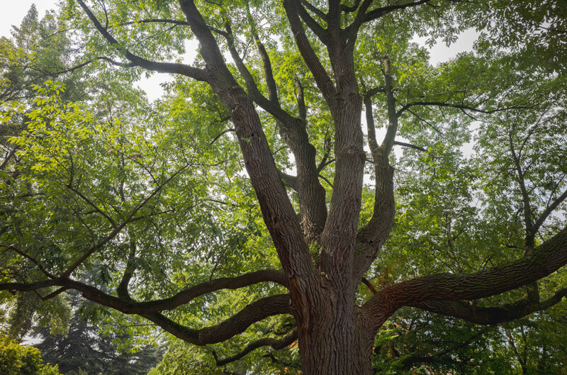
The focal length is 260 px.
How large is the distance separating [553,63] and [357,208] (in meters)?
4.10

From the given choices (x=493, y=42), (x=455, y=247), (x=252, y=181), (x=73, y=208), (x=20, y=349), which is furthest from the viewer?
(x=20, y=349)

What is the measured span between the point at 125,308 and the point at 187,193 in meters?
2.37

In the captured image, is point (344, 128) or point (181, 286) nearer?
point (344, 128)

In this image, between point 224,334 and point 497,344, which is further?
point 497,344

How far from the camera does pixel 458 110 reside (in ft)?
22.7

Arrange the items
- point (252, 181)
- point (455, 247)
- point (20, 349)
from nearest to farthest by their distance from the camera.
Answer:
point (252, 181)
point (455, 247)
point (20, 349)

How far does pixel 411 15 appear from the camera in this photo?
19.8 ft

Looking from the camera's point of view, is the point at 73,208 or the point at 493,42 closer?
the point at 73,208

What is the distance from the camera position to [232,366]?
8.16 metres

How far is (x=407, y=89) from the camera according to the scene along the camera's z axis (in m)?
6.29

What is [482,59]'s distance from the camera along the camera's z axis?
19.9ft

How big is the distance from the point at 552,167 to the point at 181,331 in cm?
857

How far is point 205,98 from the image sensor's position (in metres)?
6.16

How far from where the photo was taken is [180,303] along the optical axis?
146 inches

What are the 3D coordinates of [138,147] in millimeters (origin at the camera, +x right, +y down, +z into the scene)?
(-3252, -907, 5859)

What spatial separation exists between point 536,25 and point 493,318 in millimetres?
4757

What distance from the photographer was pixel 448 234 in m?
5.94

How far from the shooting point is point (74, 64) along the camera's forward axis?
4.92 m

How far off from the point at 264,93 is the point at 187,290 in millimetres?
6090

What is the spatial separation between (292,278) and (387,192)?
256cm

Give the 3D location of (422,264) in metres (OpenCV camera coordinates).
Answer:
(3.35, 1.86, 6.29)

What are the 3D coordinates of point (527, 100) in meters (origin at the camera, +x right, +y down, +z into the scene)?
(5.58, -1.99, 5.97)
